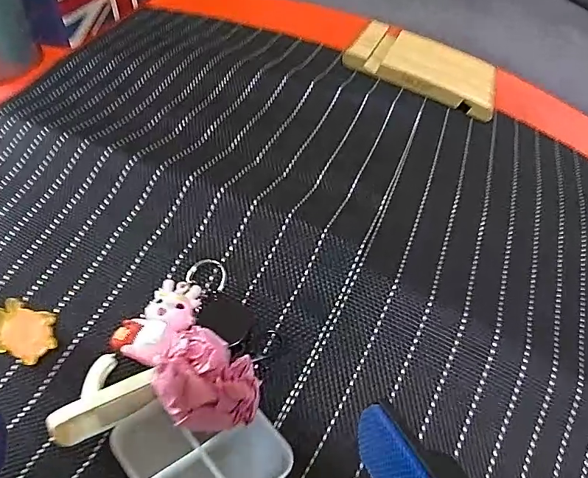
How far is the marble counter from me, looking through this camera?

Not in the image.

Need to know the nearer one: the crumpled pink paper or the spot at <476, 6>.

The crumpled pink paper.

